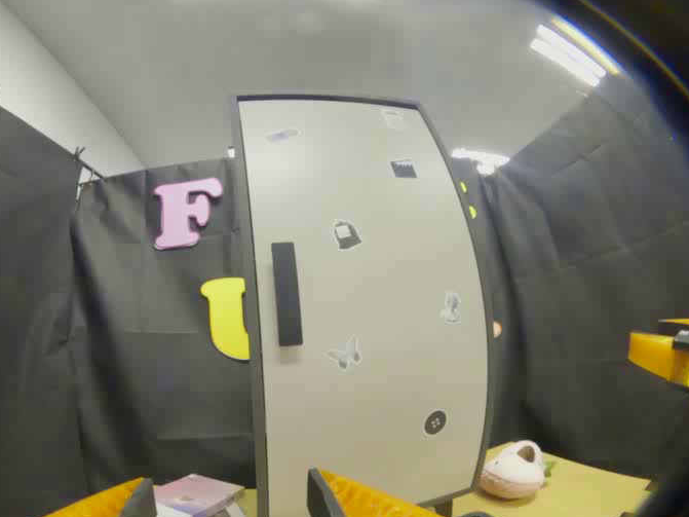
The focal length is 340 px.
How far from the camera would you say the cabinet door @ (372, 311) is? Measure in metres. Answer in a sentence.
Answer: In this image, the depth of the cabinet door @ (372, 311) is roughly 0.444m.
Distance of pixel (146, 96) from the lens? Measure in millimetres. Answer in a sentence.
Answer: Along the camera's viewing axis, pixel (146, 96) is 2005mm out.
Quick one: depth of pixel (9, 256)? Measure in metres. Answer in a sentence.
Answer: The z-distance from the camera to pixel (9, 256) is 0.590m.
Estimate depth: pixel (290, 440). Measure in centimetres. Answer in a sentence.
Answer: The depth of pixel (290, 440) is 35.8cm.
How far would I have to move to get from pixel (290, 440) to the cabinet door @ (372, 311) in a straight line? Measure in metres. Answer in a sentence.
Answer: In the real scene, pixel (290, 440) and the cabinet door @ (372, 311) are separated by 0.221m, point to point.
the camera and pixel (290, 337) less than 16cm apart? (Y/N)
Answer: N
